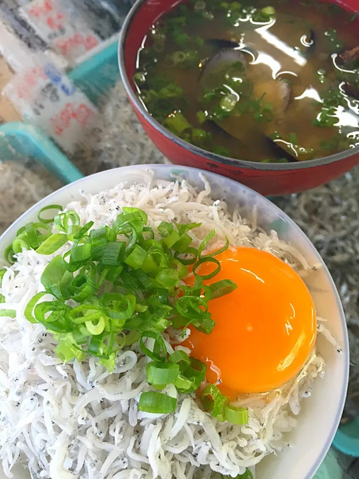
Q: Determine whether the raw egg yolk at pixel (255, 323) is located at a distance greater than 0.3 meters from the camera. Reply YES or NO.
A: NO
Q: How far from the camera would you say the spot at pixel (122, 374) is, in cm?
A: 17.9 centimeters
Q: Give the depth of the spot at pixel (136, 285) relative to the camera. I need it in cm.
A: 18.0 centimeters
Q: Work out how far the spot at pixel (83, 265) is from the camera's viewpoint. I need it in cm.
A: 17.8 centimeters
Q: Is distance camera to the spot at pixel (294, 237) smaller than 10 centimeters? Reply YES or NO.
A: NO
